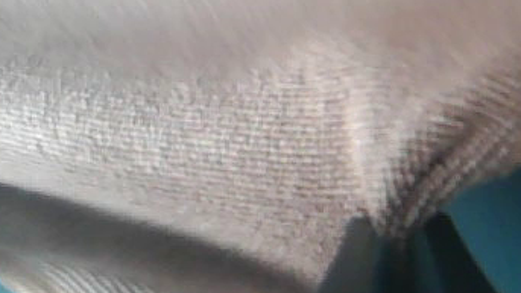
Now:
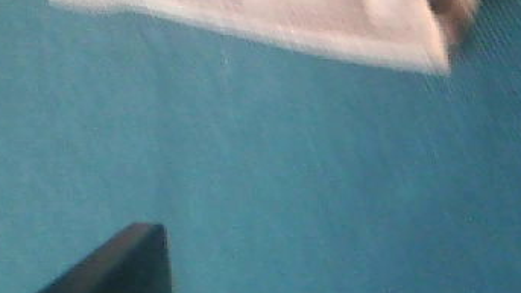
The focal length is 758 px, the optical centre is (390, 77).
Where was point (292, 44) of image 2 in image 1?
out of view
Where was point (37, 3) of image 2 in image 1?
out of view
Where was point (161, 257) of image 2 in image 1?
on the gripper
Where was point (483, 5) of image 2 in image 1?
out of view
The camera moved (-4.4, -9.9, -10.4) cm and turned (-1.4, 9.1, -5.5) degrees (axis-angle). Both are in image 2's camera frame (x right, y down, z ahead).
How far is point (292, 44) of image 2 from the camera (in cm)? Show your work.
Match in image 1: out of view, so can't triangulate
Depth: about 26.9 cm
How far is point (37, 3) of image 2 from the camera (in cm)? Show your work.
Match in image 1: out of view, so can't triangulate
Depth: about 31.0 cm
